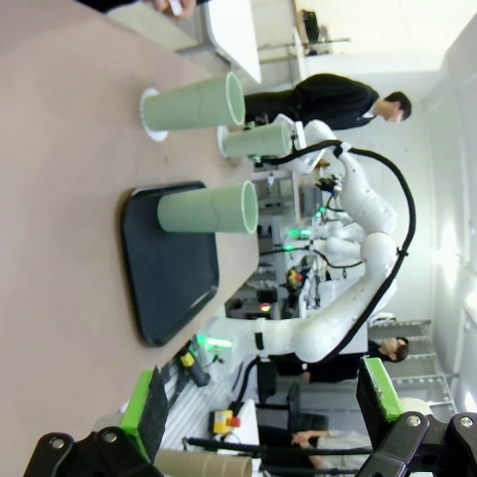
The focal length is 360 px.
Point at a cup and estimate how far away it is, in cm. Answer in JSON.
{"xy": [219, 209], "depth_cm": 57.4}
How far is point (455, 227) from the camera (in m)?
4.167
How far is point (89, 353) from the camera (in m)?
0.439
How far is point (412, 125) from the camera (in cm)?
470.1
